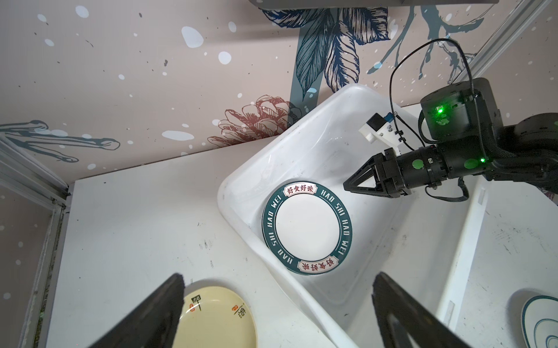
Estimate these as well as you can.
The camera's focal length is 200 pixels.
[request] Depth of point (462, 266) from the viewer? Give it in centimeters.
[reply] That's 25.7 centimeters.
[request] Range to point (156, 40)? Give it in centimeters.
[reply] Roughly 31.0 centimeters from the viewpoint.
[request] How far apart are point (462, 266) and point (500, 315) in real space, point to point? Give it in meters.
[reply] Approximately 0.244 meters.
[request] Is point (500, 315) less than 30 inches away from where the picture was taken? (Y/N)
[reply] Y
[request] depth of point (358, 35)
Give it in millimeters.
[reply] Depth: 443 millimeters.
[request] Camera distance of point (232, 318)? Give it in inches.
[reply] Roughly 12.4 inches.
